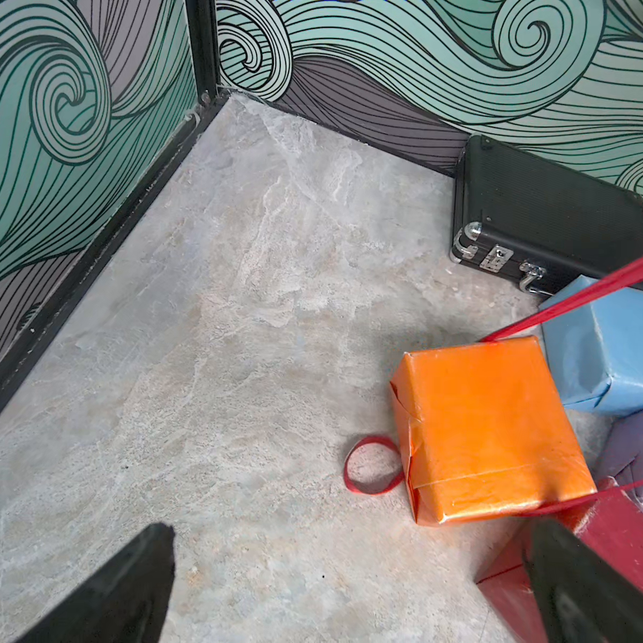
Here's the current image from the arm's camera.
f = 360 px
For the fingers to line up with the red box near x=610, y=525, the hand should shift 21.3 cm to the right.
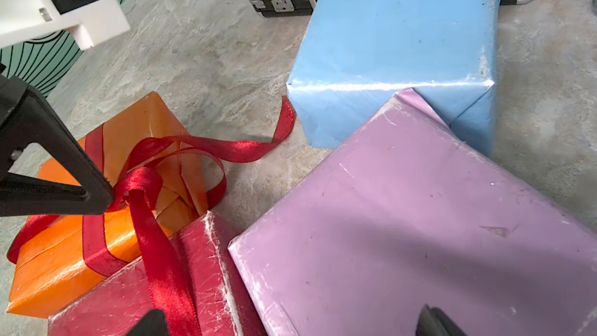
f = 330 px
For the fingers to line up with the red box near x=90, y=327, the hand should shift 12.1 cm to the left.
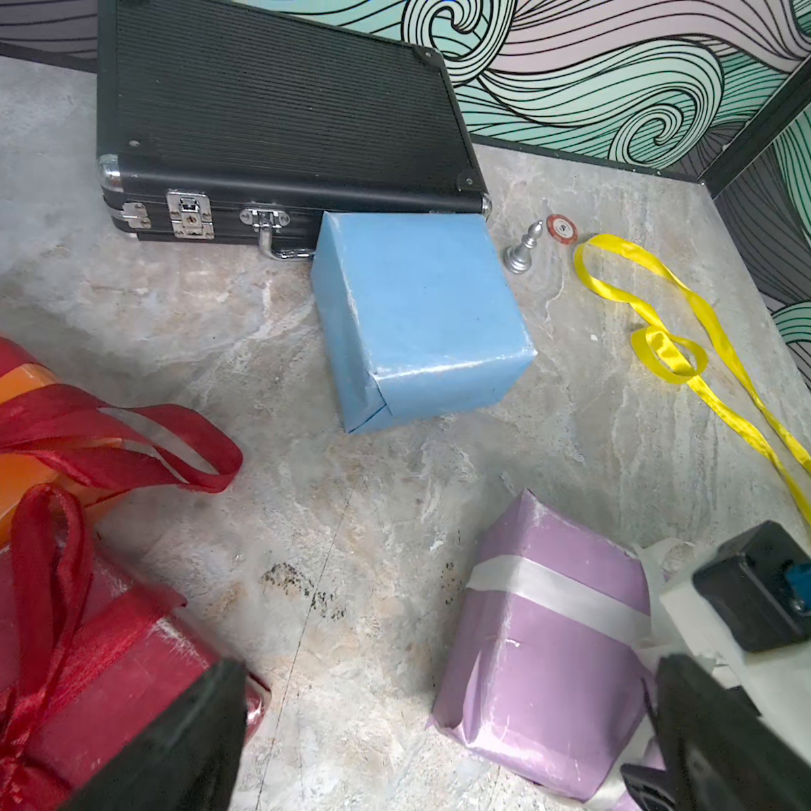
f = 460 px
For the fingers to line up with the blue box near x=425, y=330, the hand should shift 1.7 cm to the left.
